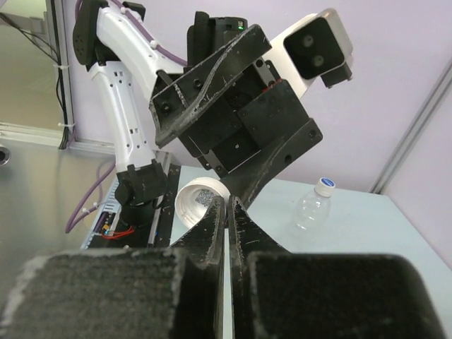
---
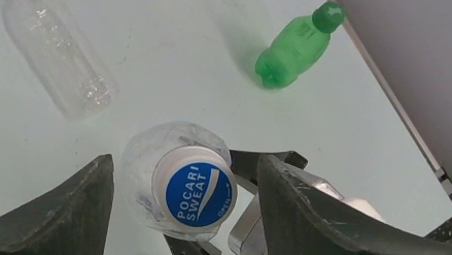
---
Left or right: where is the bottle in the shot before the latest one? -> Right.
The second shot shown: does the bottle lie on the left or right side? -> Right.
